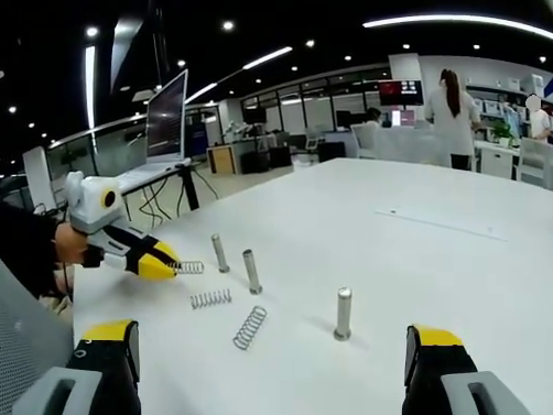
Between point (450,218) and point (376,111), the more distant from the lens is point (376,111).
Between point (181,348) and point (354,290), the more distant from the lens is point (354,290).
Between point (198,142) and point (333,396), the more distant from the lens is point (198,142).
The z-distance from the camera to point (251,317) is 23.7 centimeters.
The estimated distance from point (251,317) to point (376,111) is 297.3 centimeters.
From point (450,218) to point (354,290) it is 30.4 centimeters.
